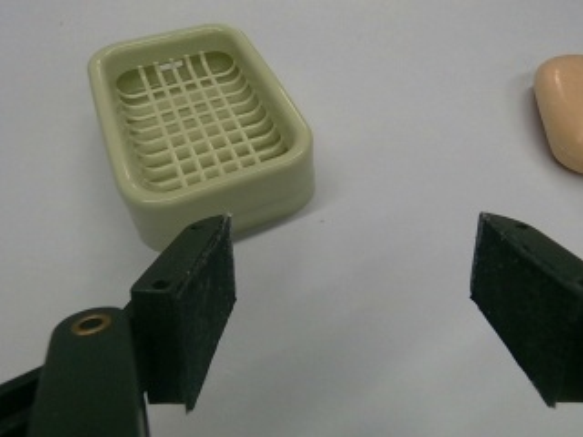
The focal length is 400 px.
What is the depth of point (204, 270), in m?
0.081
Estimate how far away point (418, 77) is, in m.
0.256
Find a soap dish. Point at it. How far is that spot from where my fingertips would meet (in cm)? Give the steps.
Where the fingertips would meet: pixel (347, 245), depth ~ 11.4 cm
Soap dish: pixel (197, 128), depth ~ 19.7 cm
Forward = object depth - fingertip depth = 19.7 - 11.4 = 8.3 cm
Right of the fingertips ~ -6.7 cm
Down from the fingertips ~ -5.3 cm
Straight-line distance = sqrt(forward**2 + right**2 + down**2) = sqrt(8.3**2 + (-6.7)**2 + (-5.3)**2) = 11.9 cm
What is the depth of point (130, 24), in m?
0.283
